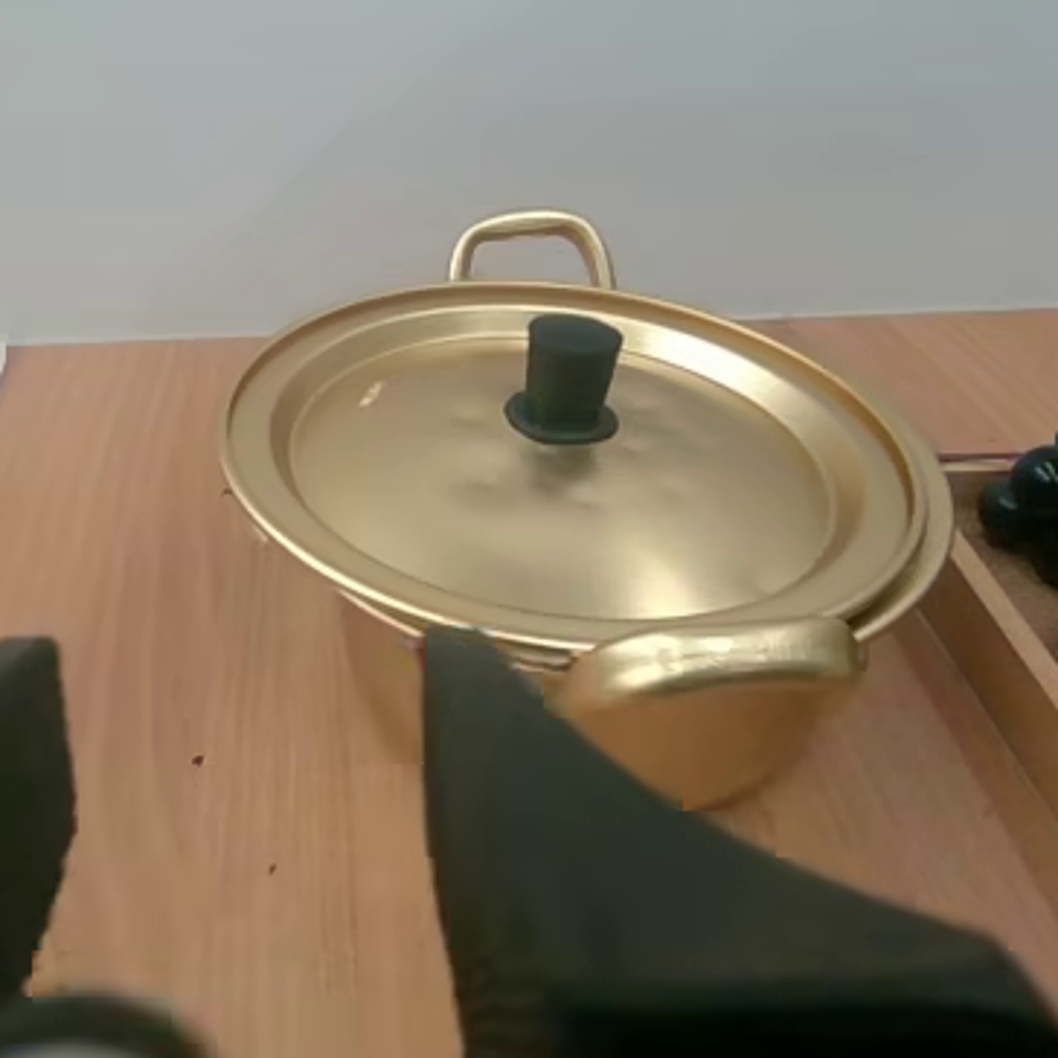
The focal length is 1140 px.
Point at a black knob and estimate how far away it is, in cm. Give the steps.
Location: (565, 370)
Edges: (561, 446), (566, 315)
Size in pixels = √((566 − 561)² + (446 − 315)²) = 131 px
Physical size ≈ 3.2 cm
Depth = focal length × physical size / size in pixels = 1140 × 3.2 / 131 = 27.8 cm
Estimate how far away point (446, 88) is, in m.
0.442
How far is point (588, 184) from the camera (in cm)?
46.6
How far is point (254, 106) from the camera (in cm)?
44.2
